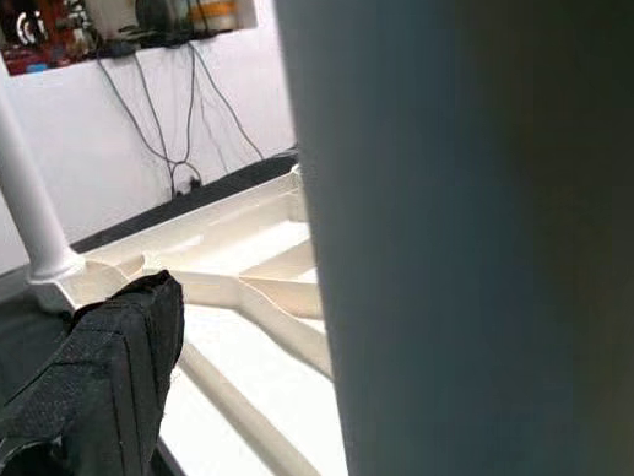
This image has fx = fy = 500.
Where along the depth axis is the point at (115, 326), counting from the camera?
8.0 centimeters
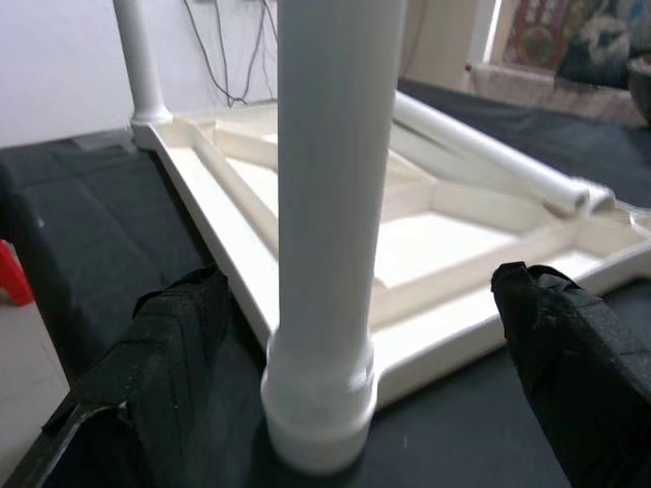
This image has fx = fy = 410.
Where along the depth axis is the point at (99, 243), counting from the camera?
33.3 centimeters
